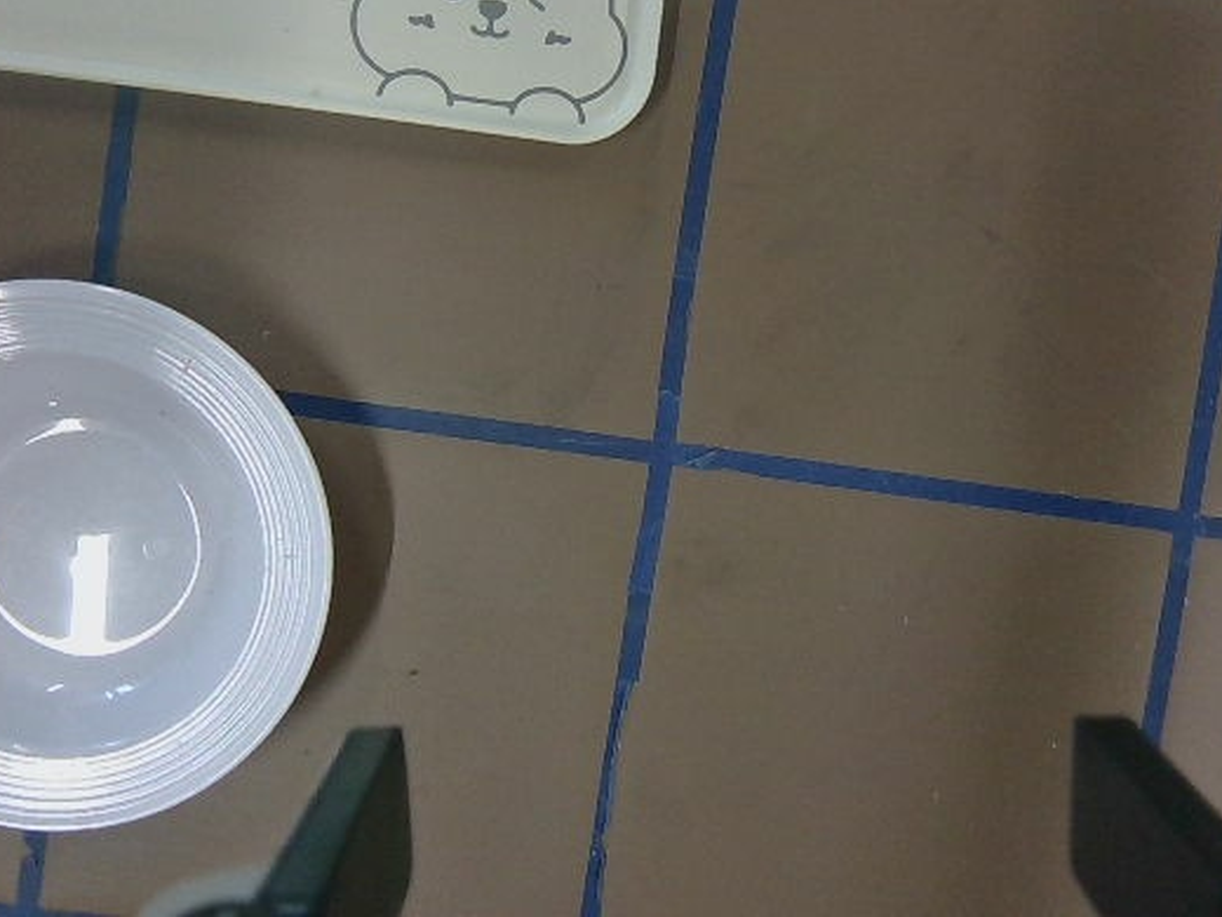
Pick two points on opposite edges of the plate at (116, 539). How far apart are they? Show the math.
True size ≈ 22.0 cm
Opposite edges: (112, 290), (112, 824)
Apparent size = 824 − 290 = 534 px
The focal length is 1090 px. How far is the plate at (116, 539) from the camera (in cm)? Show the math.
Distance from the camera = focal length × true size ÷ apparent size = 1090 × 22.0 ÷ 534 = 44.9 cm
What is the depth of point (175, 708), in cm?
45.8
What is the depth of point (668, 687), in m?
0.484
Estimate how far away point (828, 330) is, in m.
0.479
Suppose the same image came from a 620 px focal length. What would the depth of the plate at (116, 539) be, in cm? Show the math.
Distance from the camera = focal length × true size ÷ apparent size = 620 × 22.0 ÷ 534 = 25.5 cm
